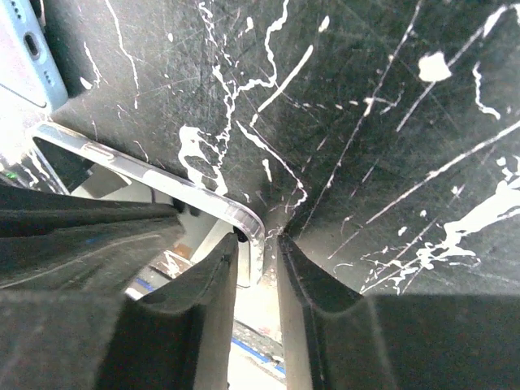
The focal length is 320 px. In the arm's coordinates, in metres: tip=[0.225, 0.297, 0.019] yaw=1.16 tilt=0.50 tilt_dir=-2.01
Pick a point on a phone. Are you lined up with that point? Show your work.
Phone: pixel (29, 75)
Going straight down, the gripper lands at: (257, 240)
Error right in the picture ≈ -0.104 m
Error up in the picture ≈ 0.059 m
Picture right, in the arm's axes = (cos(yaw), sin(yaw)) = (cos(1.16), sin(1.16)) = (0.399, 0.917)
Picture up, in the arm's axes = (-sin(yaw), cos(yaw)) = (-0.917, 0.399)
Move = error right × picture right + error up × picture up = -0.104 × (0.399, 0.917) + 0.059 × (-0.917, 0.399) = (-0.096, -0.072) m
Goal = tip + move = (0.225, 0.297) + (-0.096, -0.072) = (0.129, 0.225) m
Distance to move = √((-0.096)² + (-0.072)²) = 0.120 m
Lined up (within 0.02 m)? 0.120 ≥ 0.02, so no
